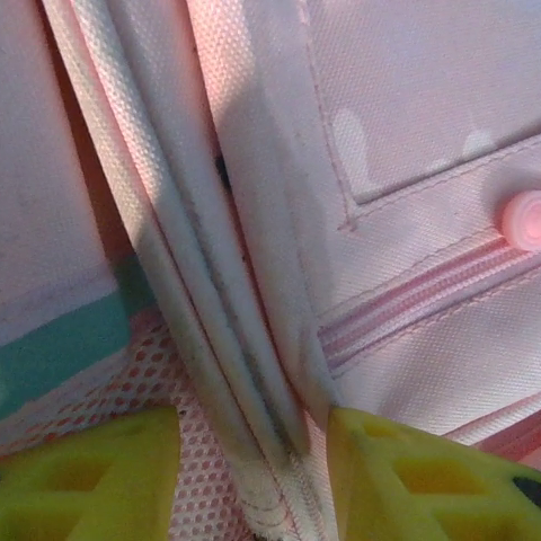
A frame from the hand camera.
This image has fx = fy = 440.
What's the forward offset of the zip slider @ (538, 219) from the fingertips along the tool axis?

Something like 0.033 m.

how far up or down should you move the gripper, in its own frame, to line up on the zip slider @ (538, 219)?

Shift 0.036 m up.

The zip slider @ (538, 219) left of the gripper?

No.

